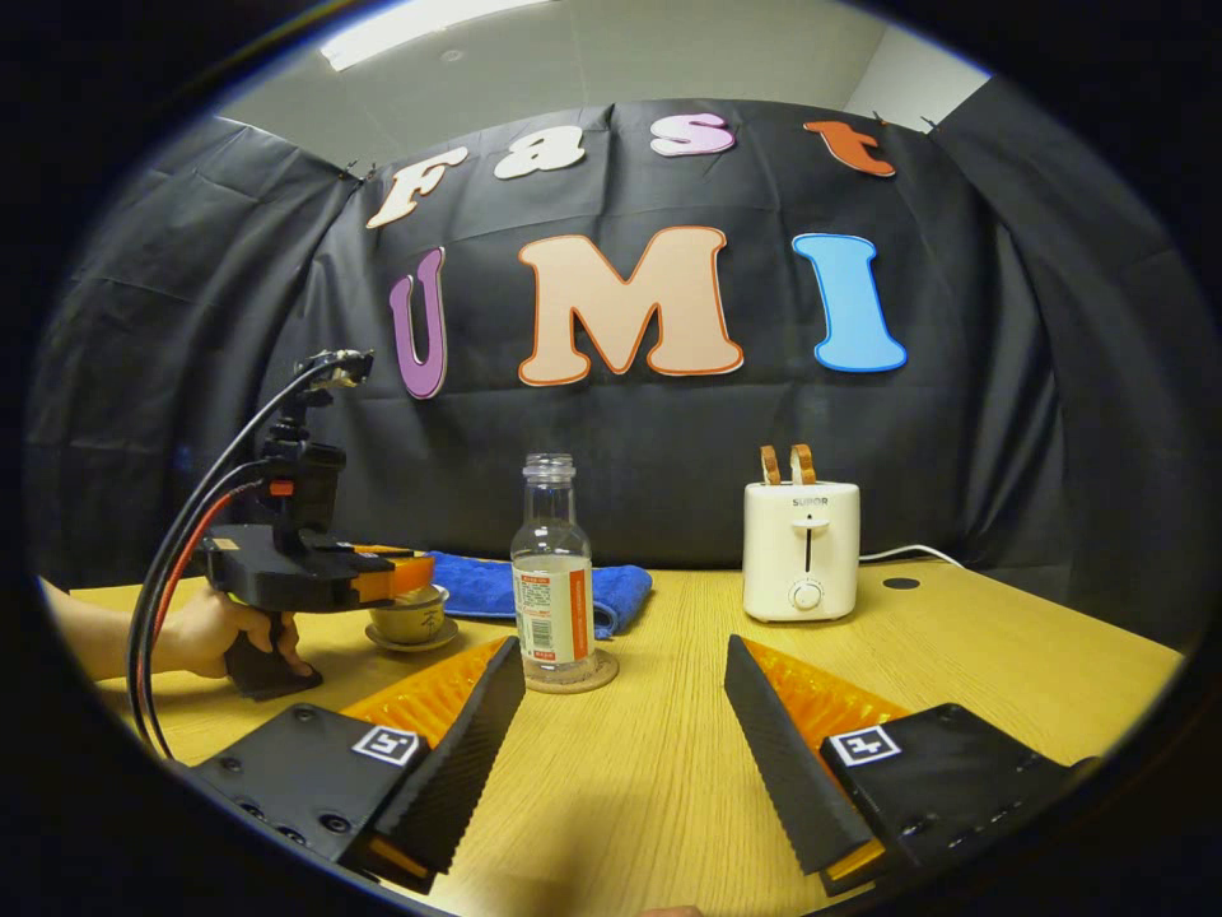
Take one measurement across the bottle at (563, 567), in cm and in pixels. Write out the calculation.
Real size: about 6.0 cm
Edges: (512, 571), (591, 566)
Size in the image = sqrt((591 - 512)^2 + (571 - 566)^2) = 79 px
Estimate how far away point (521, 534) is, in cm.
30.0
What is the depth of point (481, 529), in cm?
71.8
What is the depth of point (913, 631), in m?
0.321
